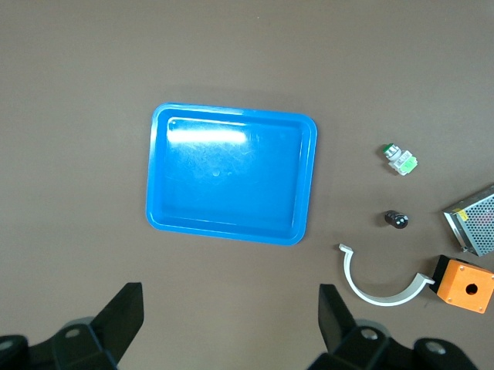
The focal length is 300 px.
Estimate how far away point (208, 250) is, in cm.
65.3
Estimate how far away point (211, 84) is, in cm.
61.7
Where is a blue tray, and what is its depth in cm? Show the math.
Location: (230, 176)
Edge pixels: (148, 164), (310, 181)
Size in pixels = sqrt((310 - 148)**2 + (181 - 164)**2) = 163 px
Actual size ~ 33.2 cm
Depth = focal length * actual size / size in pixels = 300 * 33.2 / 163 = 61.1 cm
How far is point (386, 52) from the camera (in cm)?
58.2
